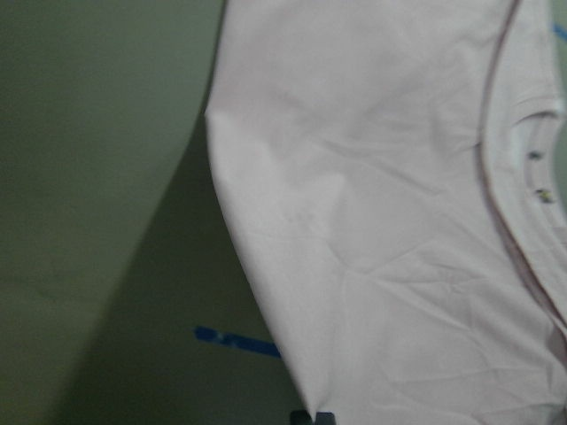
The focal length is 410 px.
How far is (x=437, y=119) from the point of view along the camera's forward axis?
0.383 m

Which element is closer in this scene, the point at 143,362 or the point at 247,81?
the point at 143,362

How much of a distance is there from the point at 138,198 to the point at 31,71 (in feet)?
0.365

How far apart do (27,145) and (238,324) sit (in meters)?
0.200

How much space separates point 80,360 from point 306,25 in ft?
1.031

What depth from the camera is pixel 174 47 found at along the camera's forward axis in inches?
12.28

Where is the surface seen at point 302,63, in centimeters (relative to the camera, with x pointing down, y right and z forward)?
(-12.6, 1.5, 34.2)

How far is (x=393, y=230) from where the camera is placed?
1.162ft

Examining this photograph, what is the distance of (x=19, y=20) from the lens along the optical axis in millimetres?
278

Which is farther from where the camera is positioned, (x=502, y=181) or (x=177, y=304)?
(x=502, y=181)

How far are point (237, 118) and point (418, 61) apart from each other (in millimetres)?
180

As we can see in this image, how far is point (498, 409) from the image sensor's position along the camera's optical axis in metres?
0.362

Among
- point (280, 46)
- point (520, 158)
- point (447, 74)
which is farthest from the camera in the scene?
point (520, 158)

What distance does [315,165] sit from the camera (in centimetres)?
33.7

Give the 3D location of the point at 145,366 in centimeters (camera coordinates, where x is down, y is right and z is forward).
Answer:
(11.3, -10.3, 30.8)

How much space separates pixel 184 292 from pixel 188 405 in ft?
0.292

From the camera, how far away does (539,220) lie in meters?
0.420

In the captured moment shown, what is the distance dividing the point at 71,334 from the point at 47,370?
29mm

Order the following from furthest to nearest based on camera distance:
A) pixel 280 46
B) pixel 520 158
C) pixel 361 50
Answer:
pixel 520 158
pixel 361 50
pixel 280 46

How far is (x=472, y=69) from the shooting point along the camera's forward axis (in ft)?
1.316

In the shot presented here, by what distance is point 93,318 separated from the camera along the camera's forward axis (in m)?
0.296

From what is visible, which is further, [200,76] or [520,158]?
[520,158]

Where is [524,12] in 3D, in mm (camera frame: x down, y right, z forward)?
(-210, 250, 425)
